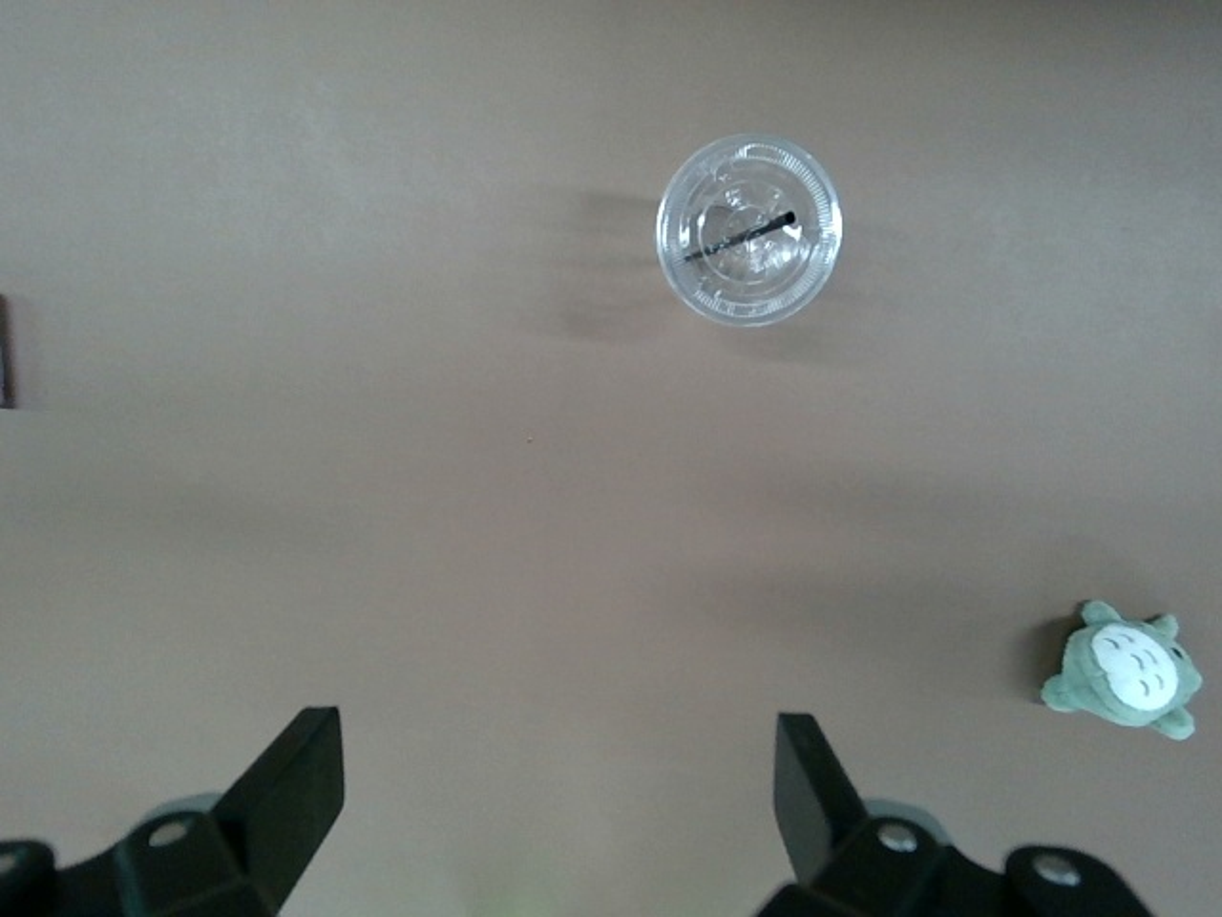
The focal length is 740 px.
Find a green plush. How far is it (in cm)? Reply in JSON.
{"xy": [1127, 669], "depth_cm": 54.0}
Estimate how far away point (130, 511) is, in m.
0.579
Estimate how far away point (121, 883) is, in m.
0.097
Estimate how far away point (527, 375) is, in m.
0.551
